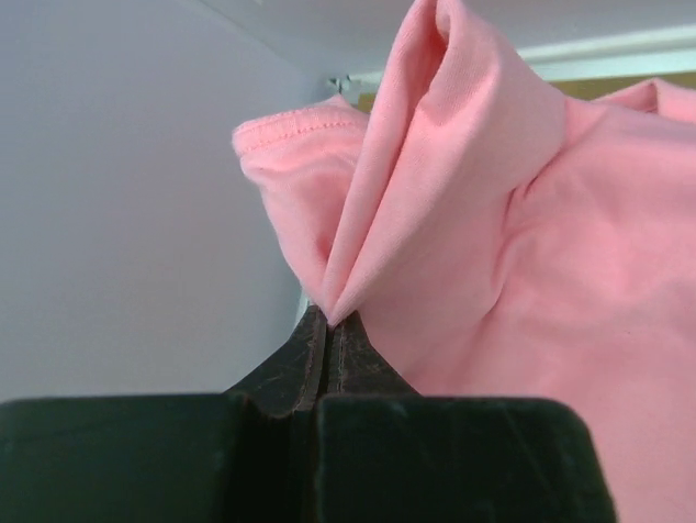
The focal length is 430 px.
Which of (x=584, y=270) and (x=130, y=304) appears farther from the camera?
(x=130, y=304)

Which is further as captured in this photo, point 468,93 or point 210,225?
point 210,225

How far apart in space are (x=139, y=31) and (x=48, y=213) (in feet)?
0.42

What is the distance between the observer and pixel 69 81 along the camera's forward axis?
0.25 m

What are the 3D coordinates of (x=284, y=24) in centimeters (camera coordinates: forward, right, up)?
(30.8, -4.5, 16.9)

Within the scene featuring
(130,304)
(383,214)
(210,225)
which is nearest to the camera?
(383,214)

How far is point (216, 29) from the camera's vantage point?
312 mm

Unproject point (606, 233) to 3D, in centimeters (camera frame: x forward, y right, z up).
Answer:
(20.2, 12.3, 1.3)

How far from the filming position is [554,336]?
0.680 feet

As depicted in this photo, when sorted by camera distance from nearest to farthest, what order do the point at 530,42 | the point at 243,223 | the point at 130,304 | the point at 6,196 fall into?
the point at 6,196
the point at 530,42
the point at 130,304
the point at 243,223

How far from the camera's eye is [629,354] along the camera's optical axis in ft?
0.61

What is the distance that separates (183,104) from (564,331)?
281 millimetres

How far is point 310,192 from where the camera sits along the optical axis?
0.461 feet

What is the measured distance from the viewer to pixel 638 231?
0.19m

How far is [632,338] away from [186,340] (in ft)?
0.97

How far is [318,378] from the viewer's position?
84 mm

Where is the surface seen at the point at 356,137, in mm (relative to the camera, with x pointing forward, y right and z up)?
(147, 3, 42)

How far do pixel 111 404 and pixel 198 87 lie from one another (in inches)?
12.57

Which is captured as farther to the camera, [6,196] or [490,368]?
[6,196]

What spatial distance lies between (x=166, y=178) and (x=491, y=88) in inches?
9.55

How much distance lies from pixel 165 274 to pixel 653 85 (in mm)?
318

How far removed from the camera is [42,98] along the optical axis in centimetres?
24.3

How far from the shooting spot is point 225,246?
0.35 meters
